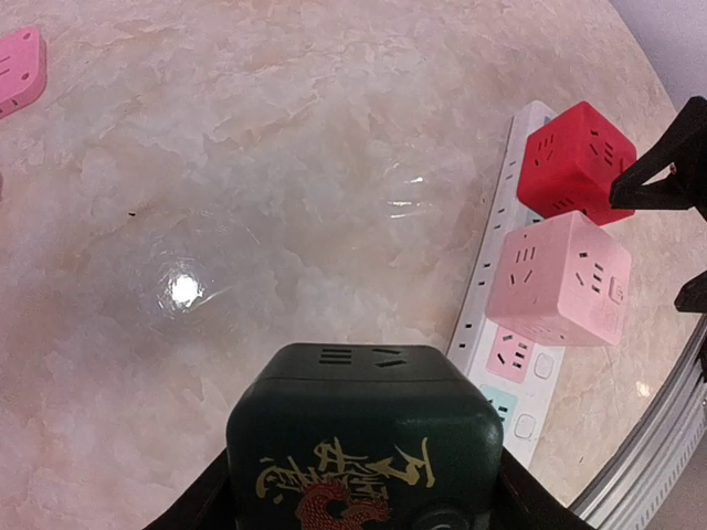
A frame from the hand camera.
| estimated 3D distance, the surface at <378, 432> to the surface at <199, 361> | 161 mm |
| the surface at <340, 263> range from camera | 232 mm |
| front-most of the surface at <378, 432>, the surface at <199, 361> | The surface at <378, 432> |
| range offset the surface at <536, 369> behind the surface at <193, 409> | 35 mm |
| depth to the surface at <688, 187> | 147 mm |
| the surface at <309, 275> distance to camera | 226 mm |
